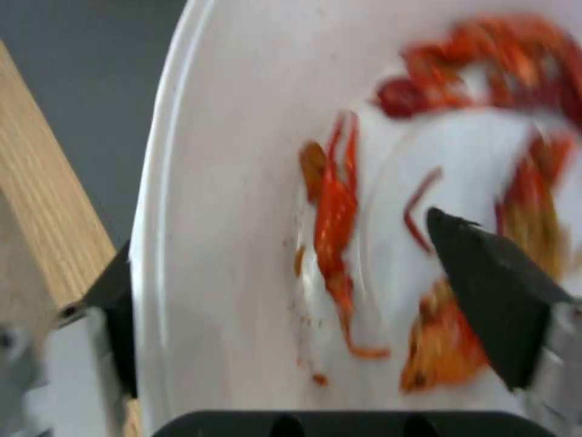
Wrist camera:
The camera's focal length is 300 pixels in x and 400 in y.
Of the spot at pixel 33,93 and the spot at pixel 74,250, the one in front from the camera's view is the spot at pixel 74,250.
In camera coordinates, the spot at pixel 17,124 has a depth of 0.200 m.
The distance between the camera and the spot at pixel 51,179 comes out to 0.186 m.
From the spot at pixel 74,250 to the spot at pixel 68,182 it is 0.038 m.
The camera is separated from the spot at pixel 54,129 by 0.197 m.
